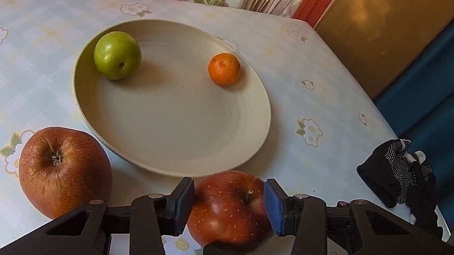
> Scrolling through this picture from its upper end, which of the dark red apple at (229, 211) or the small mandarin at (224, 68) do you come across first?
the small mandarin
> Would a robot be mistaken if it reported that the small mandarin at (224, 68) appears right of the green apple at (117, 60) in the camera image?
no
> On the horizontal interval spanning the centers of the small mandarin at (224, 68) and the green apple at (117, 60), which end, left or right, is the small mandarin at (224, 68) at?
right
> If you set aside whichever of the dark red apple at (229, 211) and the green apple at (117, 60) is farther from the camera, is the dark red apple at (229, 211) what remains?
yes
> Excluding the object nearer the left edge of the view, which one remains, the big russet apple at (65, 170) or the dark red apple at (229, 211)?
the dark red apple
